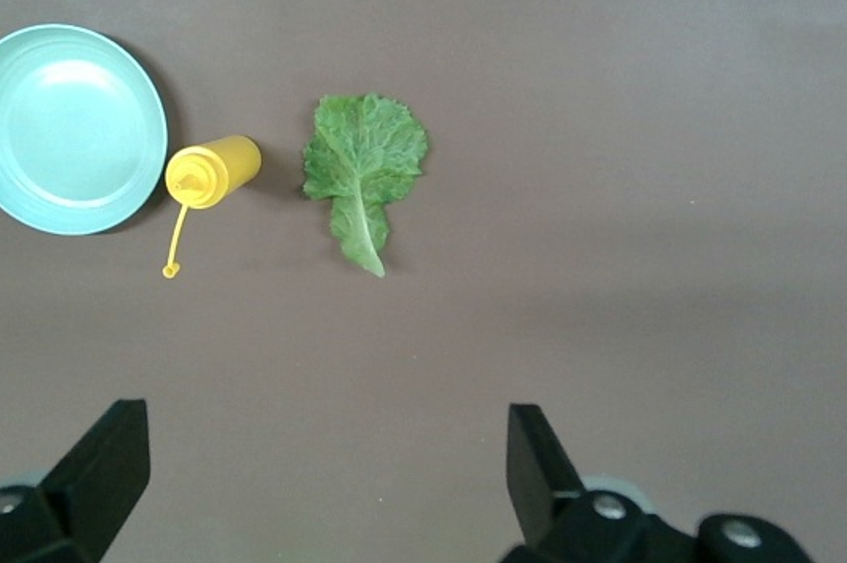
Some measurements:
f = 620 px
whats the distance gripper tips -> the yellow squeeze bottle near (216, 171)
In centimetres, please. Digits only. 31.8
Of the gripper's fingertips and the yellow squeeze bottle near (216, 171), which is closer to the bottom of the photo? the gripper's fingertips
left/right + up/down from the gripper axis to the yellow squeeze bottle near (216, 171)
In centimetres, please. left: 10.3, then up: 4.3
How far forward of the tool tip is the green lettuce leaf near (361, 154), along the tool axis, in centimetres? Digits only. 41.9
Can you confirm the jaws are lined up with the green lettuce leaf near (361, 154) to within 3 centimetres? no
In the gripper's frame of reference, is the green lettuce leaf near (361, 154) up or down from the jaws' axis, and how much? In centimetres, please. up: 5.0
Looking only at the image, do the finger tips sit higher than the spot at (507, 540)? yes
